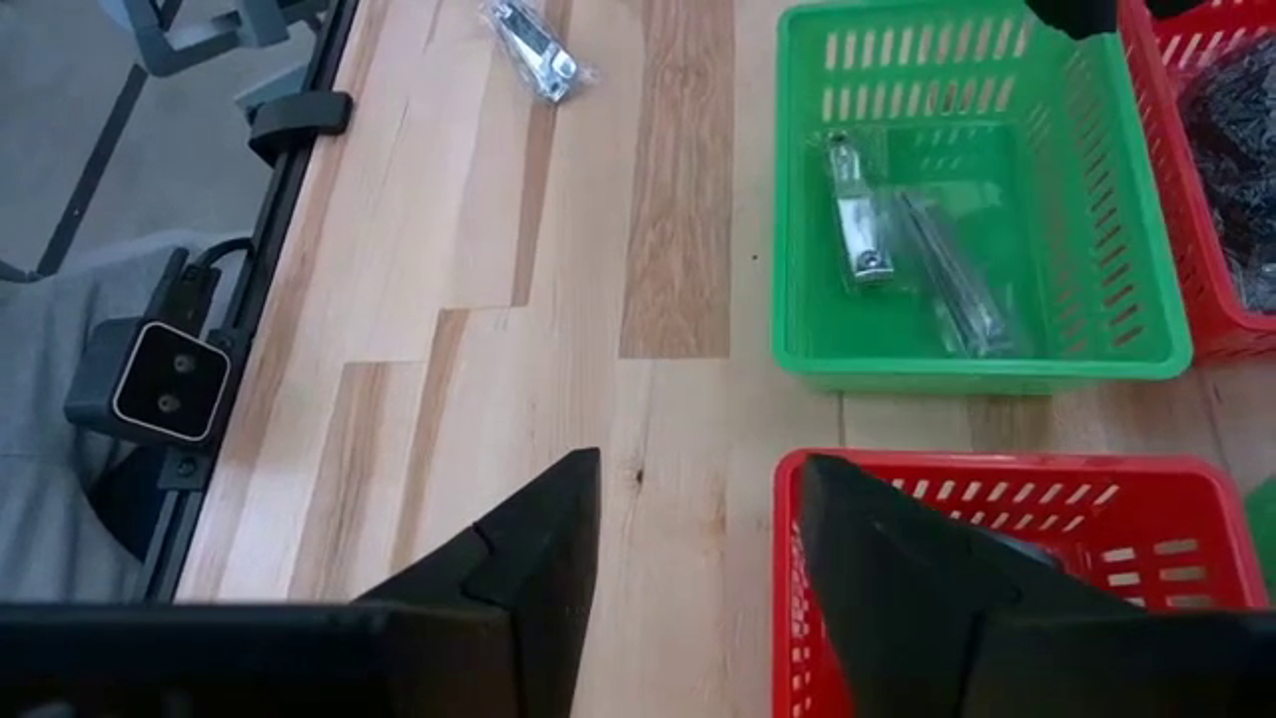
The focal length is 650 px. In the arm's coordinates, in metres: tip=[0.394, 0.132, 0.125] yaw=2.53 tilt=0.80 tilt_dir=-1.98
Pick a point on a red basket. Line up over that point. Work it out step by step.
Red basket: at (1137, 519)
Going straight down, the gripper lands at: (744, 570)
Offset right in the image ≈ 0.114 m
Offset up in the image ≈ 0.007 m
Image right, in the arm's axes = (cos(yaw), sin(yaw)) = (cos(2.53), sin(2.53)) = (-0.819, 0.574)
Image up, in the arm's axes = (-sin(yaw), cos(yaw)) = (-0.574, -0.819)
Move = offset right × image right + offset up × image up = 0.114 × (-0.819, 0.574) + 0.007 × (-0.574, -0.819) = (-0.097, 0.060) m
Target = tip + move = (0.394, 0.132) + (-0.097, 0.060) = (0.297, 0.192) m
Length of the move = √((-0.097)² + 0.060²) = 0.114 m
Lined up before moving (within 0.02 m)? 0.114 ≥ 0.02, so no
